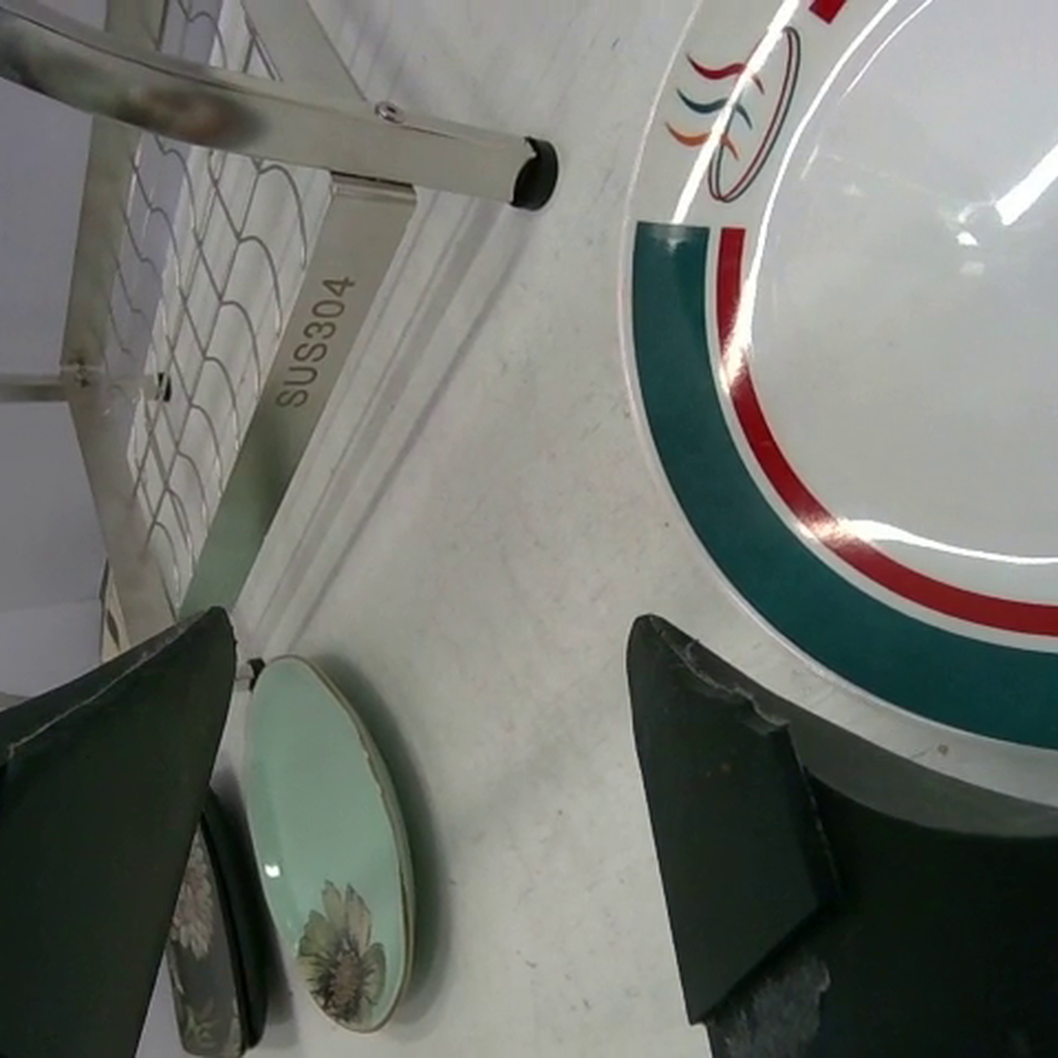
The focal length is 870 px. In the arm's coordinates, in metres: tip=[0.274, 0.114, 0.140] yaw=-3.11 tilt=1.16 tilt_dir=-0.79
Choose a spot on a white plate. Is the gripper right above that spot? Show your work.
White plate: at (898, 225)
Where the gripper would land: (815, 579)
Gap right in the picture ≈ 0.009 m
Gap up in the picture ≈ 0.082 m
Picture right, in the arm's axes = (cos(yaw), sin(yaw)) = (cos(-3.11), sin(-3.11)) = (-1.000, -0.032)
Picture up, in the arm's axes = (-sin(yaw), cos(yaw)) = (0.032, -1.000)
Move = gap right · picture right + gap up · picture up = 0.009 · (-1.000, -0.032) + 0.082 · (0.032, -1.000) = (-0.006, -0.082) m
New position = tip + move = (0.274, 0.114) + (-0.006, -0.082) = (0.268, 0.032) m
Distance to move = √((-0.006)² + (-0.082)²) = 0.082 m
Lined up (within 0.02 m)? 0.082 ≥ 0.02, so no
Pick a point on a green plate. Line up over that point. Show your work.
Green plate: at (320, 803)
Where the gripper would land: (815, 579)
Gap right in the picture ≈ -0.309 m
Gap up in the picture ≈ -0.182 m
Picture right, in the arm's axes = (cos(yaw), sin(yaw)) = (cos(-3.11), sin(-3.11)) = (-1.000, -0.032)
Picture up, in the arm's axes = (-sin(yaw), cos(yaw)) = (0.032, -1.000)
Move = gap right · picture right + gap up · picture up = -0.309 · (-1.000, -0.032) + (-0.182) · (0.032, -1.000) = (0.303, 0.192) m
New position = tip + move = (0.274, 0.114) + (0.303, 0.192) = (0.577, 0.306) m
Distance to move = √(0.303² + 0.192²) = 0.359 m
Lined up before the move (within 0.02 m)? 0.359 ≥ 0.02, so no
